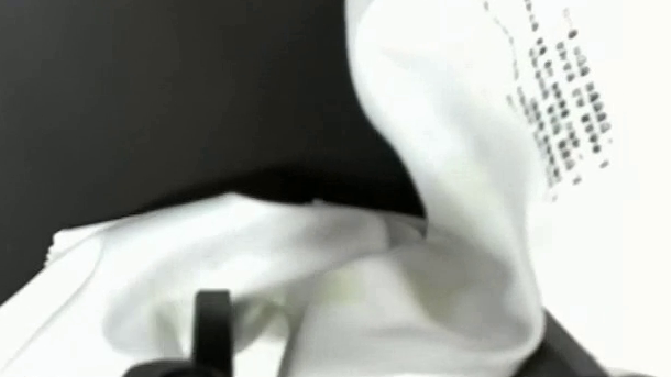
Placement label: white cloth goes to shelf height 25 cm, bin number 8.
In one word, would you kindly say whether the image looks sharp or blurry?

Blurry

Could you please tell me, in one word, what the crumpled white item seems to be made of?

Fabric

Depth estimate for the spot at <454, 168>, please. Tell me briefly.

6.3 inches or so.

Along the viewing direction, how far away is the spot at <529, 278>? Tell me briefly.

Around 6.1 inches.

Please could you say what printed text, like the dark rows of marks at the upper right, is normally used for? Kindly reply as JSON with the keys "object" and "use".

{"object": "printed text", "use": "conveying information to a reader"}

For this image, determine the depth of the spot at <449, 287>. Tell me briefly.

Maybe 6.3 inches.

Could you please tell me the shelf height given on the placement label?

25 cm

